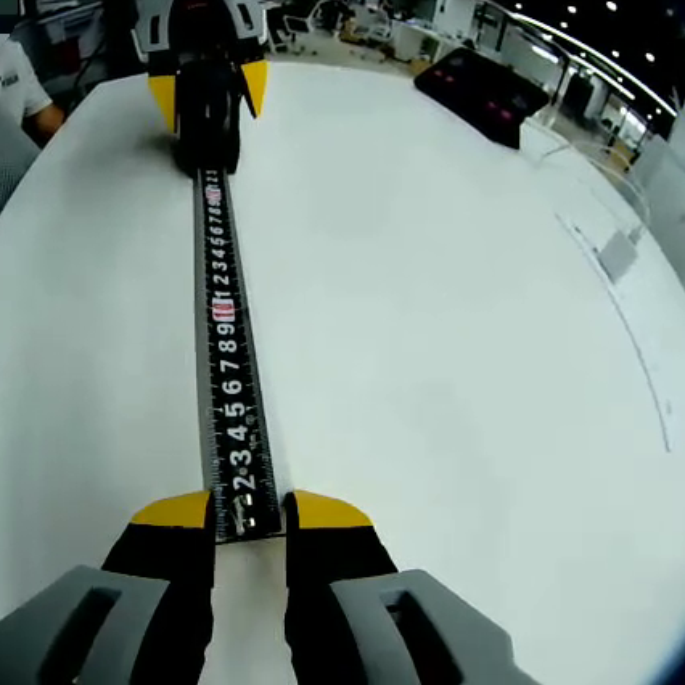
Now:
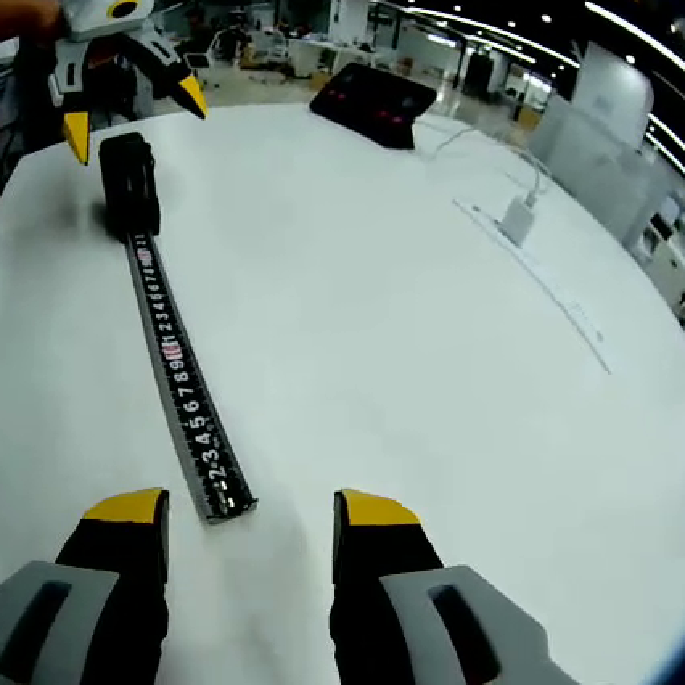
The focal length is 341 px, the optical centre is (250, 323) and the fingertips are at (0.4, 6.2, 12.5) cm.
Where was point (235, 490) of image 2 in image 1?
[261, 510]
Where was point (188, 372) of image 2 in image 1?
[238, 341]
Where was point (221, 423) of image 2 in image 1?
[263, 415]
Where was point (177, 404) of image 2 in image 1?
[215, 381]
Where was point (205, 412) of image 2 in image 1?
[247, 398]
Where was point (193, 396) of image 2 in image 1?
[237, 374]
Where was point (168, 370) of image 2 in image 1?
[212, 334]
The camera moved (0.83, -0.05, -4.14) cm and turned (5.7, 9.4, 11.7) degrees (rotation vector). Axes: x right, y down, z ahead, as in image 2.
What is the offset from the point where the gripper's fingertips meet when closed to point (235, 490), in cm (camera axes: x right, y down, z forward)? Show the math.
In image 1: (261, 510)
Lens distortion: large, but it mostly cancels out here
Corrected for the turn = (261, 510) rotated by (-5.7, -9.4, -11.7) degrees = (248, 556)
Disparity in y = 556 - 490 = 66 px
Pixels from centre = 556 - 323 = 233 px
Depth = (focal length * move down - pixels from centre * move ahead) / disparity = (341 * (-0.05) - 233 * (-4.14)) / 66 = (-17.05 - (-964.62)) / 66 = 947.57 / 66 = 14.4 cm
Right of the camera: about -0.7 cm
Down from the camera: about 7.7 cm
Offset = (right, down, depth) - fingertips = (-0.7, 7.7, 14.4) - (0.4, 6.2, 12.5) = (-1.1, 1.5, 1.9) cm
Between the fingers? no
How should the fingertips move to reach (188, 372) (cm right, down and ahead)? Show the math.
In image 1: (238, 341)
Lens distortion: small
Corrected for the turn = (238, 341) rotated by (-5.7, -9.4, -11.7) degrees = (189, 384)
Disparity in y = 384 - 372 = 12 px
Pixels from centre = 384 - 323 = 61 px
Depth = (focal length * move down - pixels from centre * move ahead) / disparity = (341 * (-0.05) - 61 * (-4.14)) / 12 = (-17.05 - (-252.54)) / 12 = 235.49 / 12 = 19.6 cm
Right of the camera = (x - centre x) * depth / focal length = (188 - 250) * 19.6 / 341 = -3.6 cm
Down from the camera = (y - centre y) * depth / focal length = (372 - 323) * 19.6 / 341 = 2.8 cm
Offset = (right, down, depth) - fingertips = (-3.6, 2.8, 19.6) - (0.4, 6.2, 12.5) = (-4.0, -3.4, 7.1) cm
Between the fingers? no
